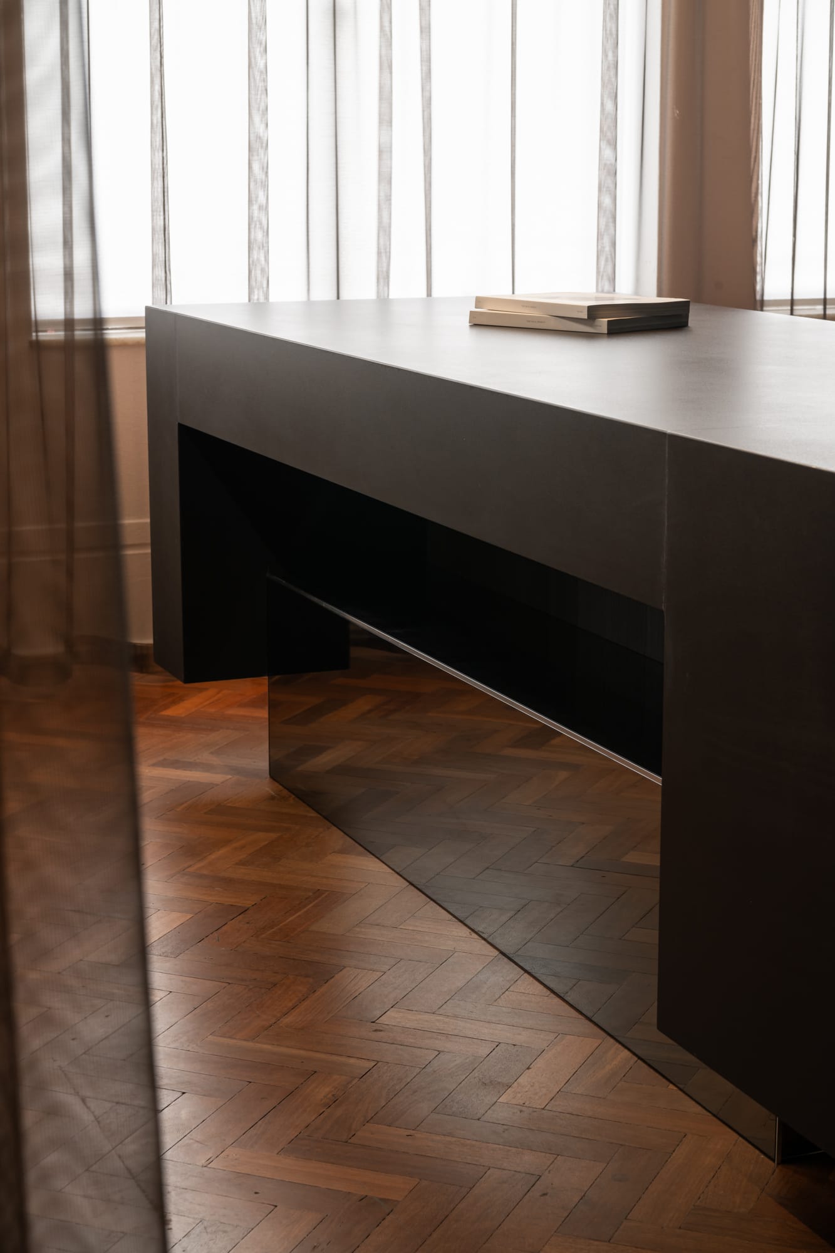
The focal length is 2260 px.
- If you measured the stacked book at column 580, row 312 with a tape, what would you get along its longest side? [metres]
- ~0.32 m
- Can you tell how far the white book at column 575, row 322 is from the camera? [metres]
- ~3.29 m
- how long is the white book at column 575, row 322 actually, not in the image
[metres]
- ~0.32 m
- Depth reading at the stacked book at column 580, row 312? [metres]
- ~3.27 m
